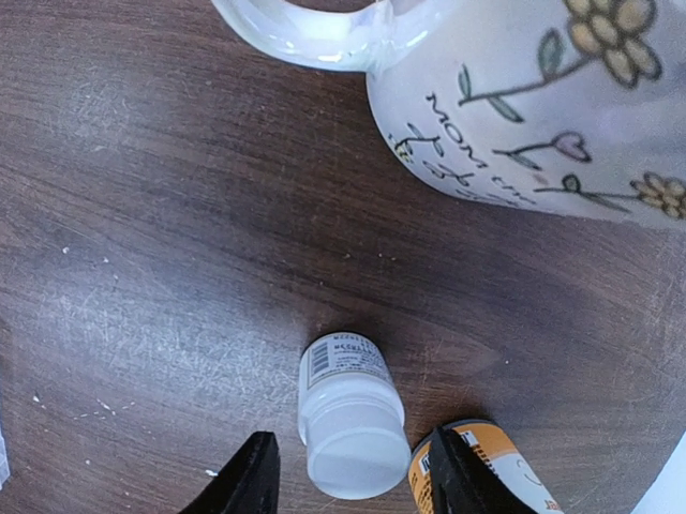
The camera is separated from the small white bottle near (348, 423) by 85mm.
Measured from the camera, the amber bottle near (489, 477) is 65mm away.
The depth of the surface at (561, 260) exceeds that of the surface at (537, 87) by 109mm.
